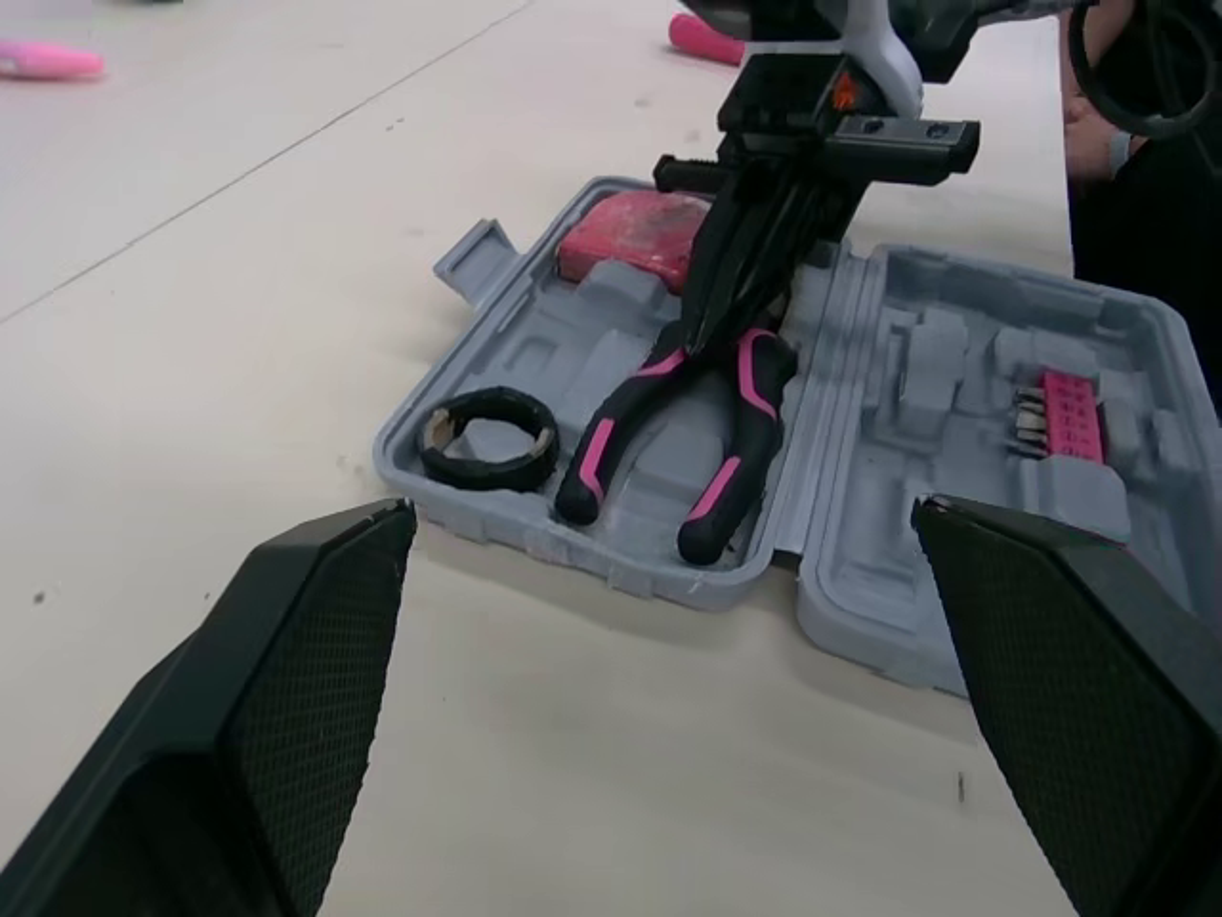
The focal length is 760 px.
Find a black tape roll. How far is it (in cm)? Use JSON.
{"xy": [506, 405], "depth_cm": 24.3}
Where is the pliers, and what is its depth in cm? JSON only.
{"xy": [757, 363], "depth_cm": 25.0}
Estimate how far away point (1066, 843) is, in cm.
7.1
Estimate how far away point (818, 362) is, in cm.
26.4
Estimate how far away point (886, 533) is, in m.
0.22
